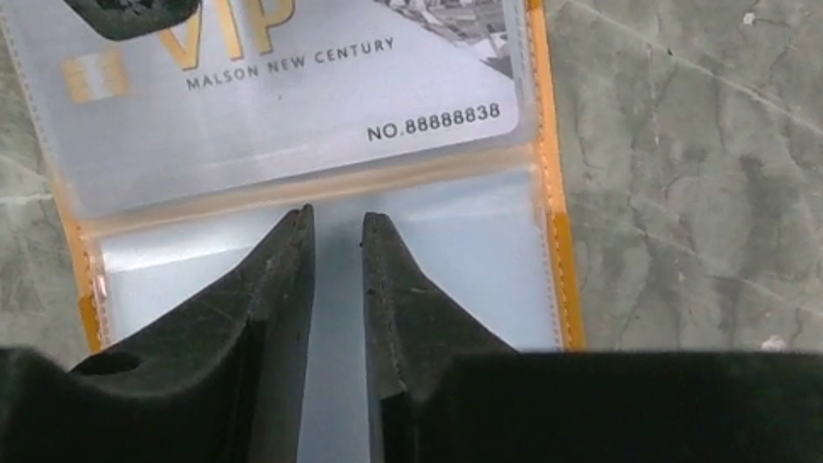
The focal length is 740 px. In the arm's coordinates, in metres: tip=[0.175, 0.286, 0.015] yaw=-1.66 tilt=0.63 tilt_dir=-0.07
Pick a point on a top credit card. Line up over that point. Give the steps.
Top credit card: pixel (309, 55)
Where the gripper would land: (334, 227)
Error right in the picture ≈ -0.003 m
Error up in the picture ≈ 0.036 m
Picture right, in the arm's axes = (cos(yaw), sin(yaw)) = (cos(-1.66), sin(-1.66)) = (-0.089, -0.996)
Picture up, in the arm's axes = (-sin(yaw), cos(yaw)) = (0.996, -0.089)
Move = error right × picture right + error up × picture up = -0.003 × (-0.089, -0.996) + 0.036 × (0.996, -0.089) = (0.036, 0.000) m
New position = tip + move = (0.175, 0.286) + (0.036, 0.000) = (0.211, 0.286) m
Distance to move = √(0.036² + 0.000²) = 0.036 m
Lined up already (within 0.02 m)? 0.036 ≥ 0.02, so no
